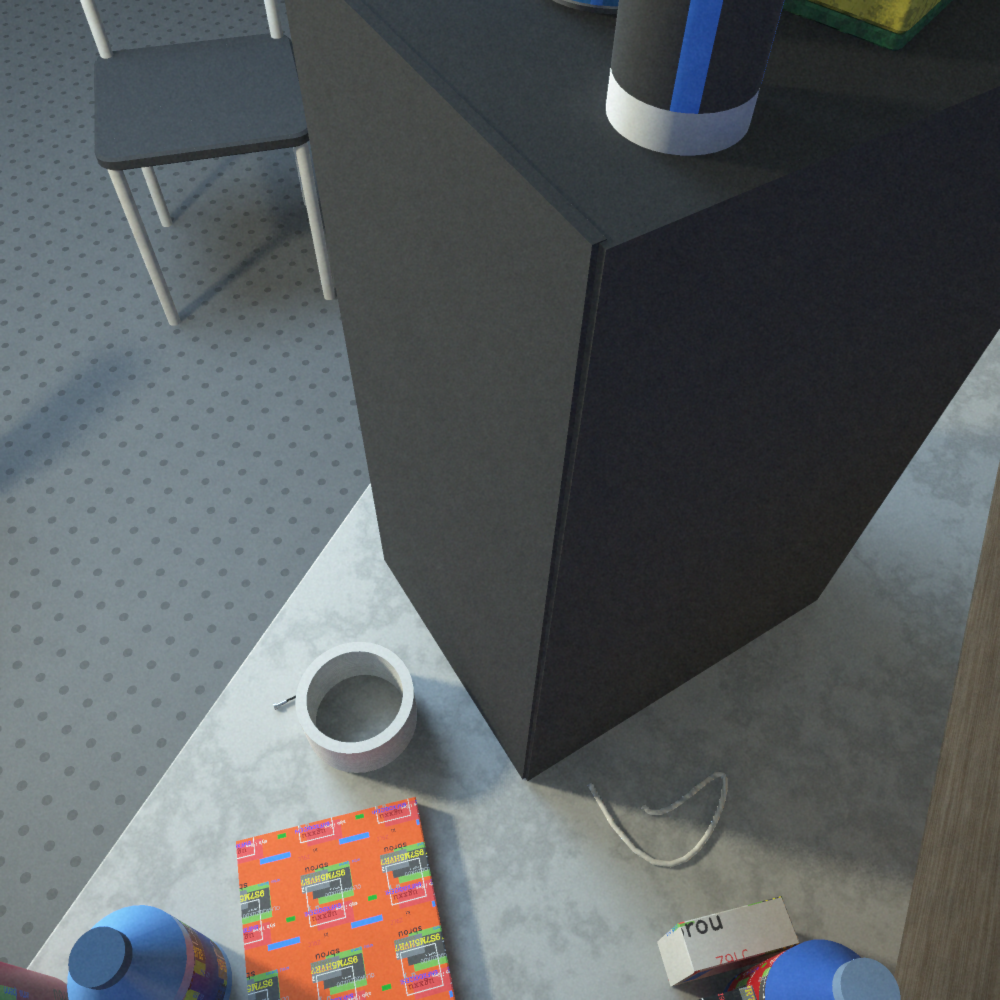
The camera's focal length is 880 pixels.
Input: Please determine how far apart the box located at x=727, y=940 and the bottle located at x=147, y=960 are.
Output: The segment joining the box located at x=727, y=940 and the bottle located at x=147, y=960 has a length of 35.6 centimeters.
Input: Estimate how far from the lens the box located at x=727, y=940 is.
Output: As far as I can tell, the box located at x=727, y=940 is 56.8 centimeters from the camera.
Input: Which is farther from the spot the photo was taken from, the bottle located at x=147, y=960 or the spot at pixel x=56, y=622?
Output: When the bottle located at x=147, y=960 and the spot at pixel x=56, y=622 are compared by camera distance, the farther is the spot at pixel x=56, y=622.
Input: Which would the camera see as farther away: the spot at pixel x=156, y=811 or the spot at pixel x=553, y=526?
Output: As for the spot at pixel x=156, y=811 and the spot at pixel x=553, y=526, the farther away is the spot at pixel x=156, y=811.
Input: I'd like the distance from the camera to the spot at pixel x=280, y=867.
Output: From where the picture was taken, the spot at pixel x=280, y=867 is about 64.9 centimeters away.
Input: Does the spot at pixel x=126, y=572 or the spot at pixel x=602, y=813 sit farther from the camera?
Output: Of the two, the spot at pixel x=126, y=572 and the spot at pixel x=602, y=813, the farther is the spot at pixel x=126, y=572.
Input: depth of the spot at pixel x=33, y=177
Output: The depth of the spot at pixel x=33, y=177 is 245.3 centimeters.
Input: What's the 3D distance the spot at pixel x=156, y=811 to the spot at pixel x=126, y=572?
Output: In the real scene, the spot at pixel x=156, y=811 and the spot at pixel x=126, y=572 are separated by 116.8 centimeters, point to point.
